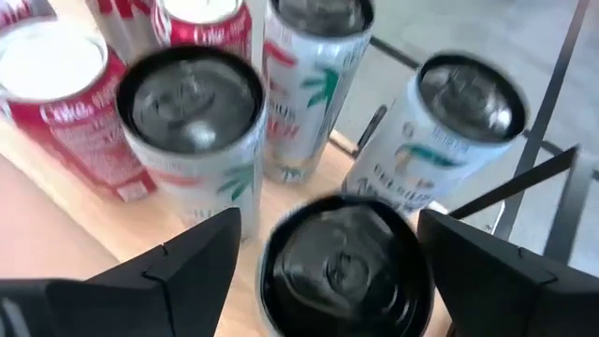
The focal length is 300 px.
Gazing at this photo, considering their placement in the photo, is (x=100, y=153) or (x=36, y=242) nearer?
(x=100, y=153)

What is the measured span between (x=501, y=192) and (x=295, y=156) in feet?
0.491

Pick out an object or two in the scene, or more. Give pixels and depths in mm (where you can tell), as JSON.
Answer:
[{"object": "plank", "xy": [102, 225], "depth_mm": 234}, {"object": "dark-topped white canned beverage", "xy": [344, 271]}]

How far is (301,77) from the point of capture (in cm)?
16.1

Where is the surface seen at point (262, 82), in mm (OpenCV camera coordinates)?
(-17, -36, 125)

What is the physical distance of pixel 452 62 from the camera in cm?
14.9

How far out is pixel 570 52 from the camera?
197.5cm

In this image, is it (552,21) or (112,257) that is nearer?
(112,257)

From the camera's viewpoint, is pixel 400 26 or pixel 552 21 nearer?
pixel 400 26

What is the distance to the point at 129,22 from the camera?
0.243 meters

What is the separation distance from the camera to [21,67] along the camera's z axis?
0.149m

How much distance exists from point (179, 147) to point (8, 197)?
0.917ft

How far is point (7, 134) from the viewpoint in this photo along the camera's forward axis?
0.840ft

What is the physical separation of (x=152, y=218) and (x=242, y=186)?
0.139 meters

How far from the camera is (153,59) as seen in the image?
126mm

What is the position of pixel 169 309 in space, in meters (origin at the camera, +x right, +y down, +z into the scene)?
(-0.027, 0.028, 0.060)

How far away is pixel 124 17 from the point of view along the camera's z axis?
9.37 inches

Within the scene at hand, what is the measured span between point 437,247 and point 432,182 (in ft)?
0.249
